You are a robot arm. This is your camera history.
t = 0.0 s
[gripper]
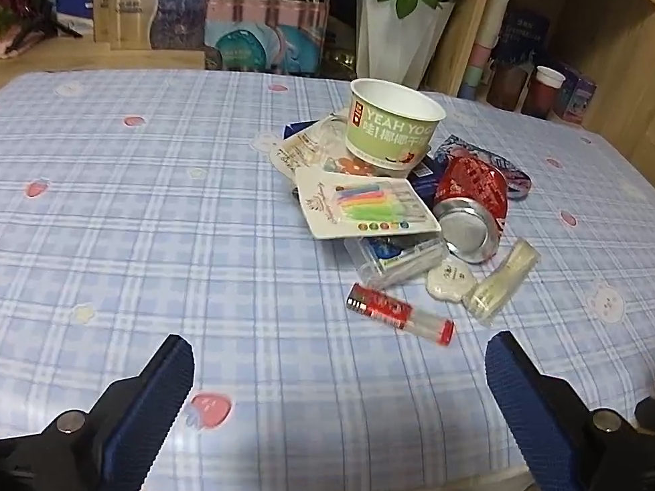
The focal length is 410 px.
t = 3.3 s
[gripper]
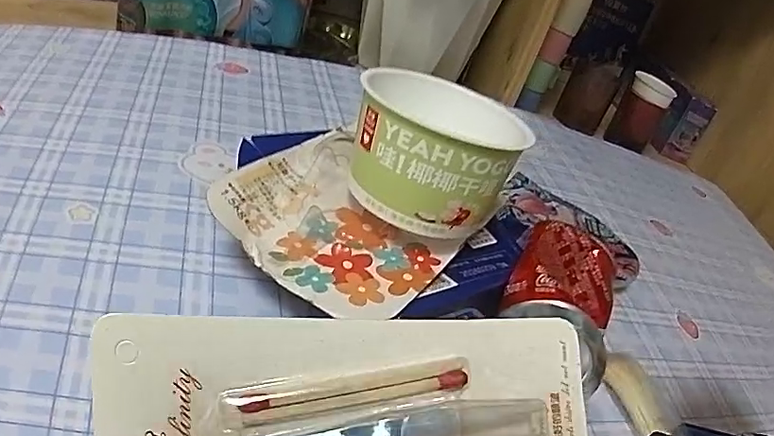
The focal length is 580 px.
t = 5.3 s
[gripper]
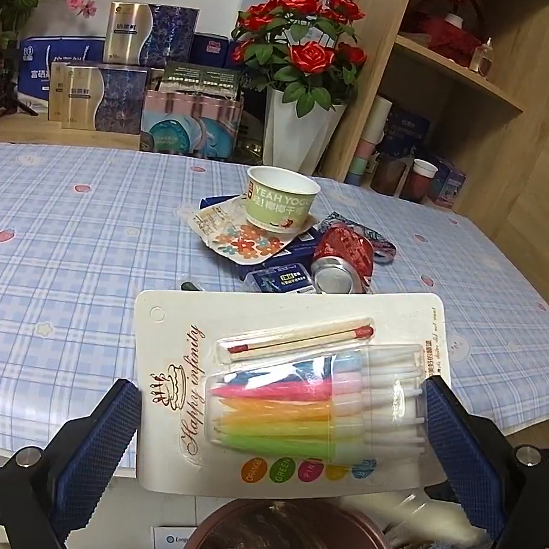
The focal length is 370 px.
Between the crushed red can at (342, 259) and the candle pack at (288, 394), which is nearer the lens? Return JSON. {"result": "candle pack"}
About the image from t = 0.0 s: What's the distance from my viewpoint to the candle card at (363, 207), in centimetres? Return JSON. {"result_cm": 31.0}
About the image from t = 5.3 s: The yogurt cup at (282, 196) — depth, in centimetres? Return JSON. {"result_cm": 38.8}
